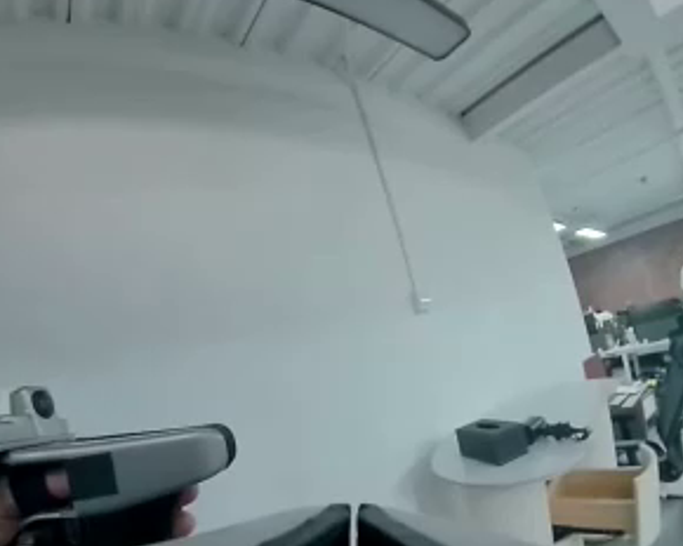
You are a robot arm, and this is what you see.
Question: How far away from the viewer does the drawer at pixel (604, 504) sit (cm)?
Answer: 67.9

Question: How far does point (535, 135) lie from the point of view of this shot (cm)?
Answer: 273.9

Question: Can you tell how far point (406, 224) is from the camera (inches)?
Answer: 63.0

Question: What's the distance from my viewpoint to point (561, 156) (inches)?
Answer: 123.9

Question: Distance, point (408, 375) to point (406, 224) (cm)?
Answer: 67.8

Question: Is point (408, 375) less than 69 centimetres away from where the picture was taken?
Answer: nope

